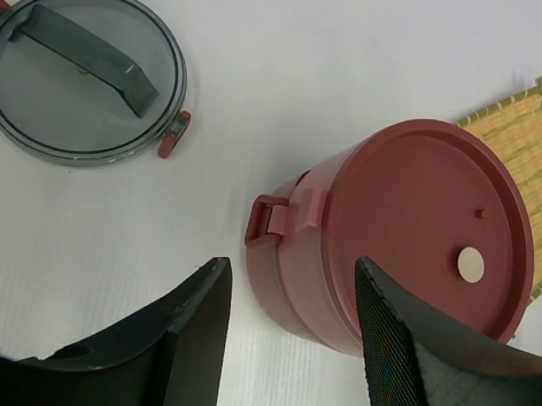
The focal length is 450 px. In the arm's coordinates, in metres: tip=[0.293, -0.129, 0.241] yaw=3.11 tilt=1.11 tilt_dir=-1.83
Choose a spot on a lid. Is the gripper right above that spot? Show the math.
Lid: pixel (425, 203)
Going straight down, the gripper lands at: (178, 284)
Error right in the picture ≈ 0.114 m
Error up in the picture ≈ 0.044 m
Picture right, in the arm's axes = (cos(yaw), sin(yaw)) = (cos(3.11), sin(3.11)) = (-1.000, 0.032)
Picture up, in the arm's axes = (-sin(yaw), cos(yaw)) = (-0.032, -1.000)
Move = error right * picture right + error up * picture up = 0.114 * (-1.000, 0.032) + 0.044 * (-0.032, -1.000) = (-0.115, -0.040) m
Target = tip + move = (0.293, -0.129) + (-0.115, -0.040) = (0.178, -0.169) m
Distance to move = sqrt((-0.115)^2 + (-0.040)^2) = 0.122 m
Lined up (within 0.02 m)? 0.122 >= 0.02, so no
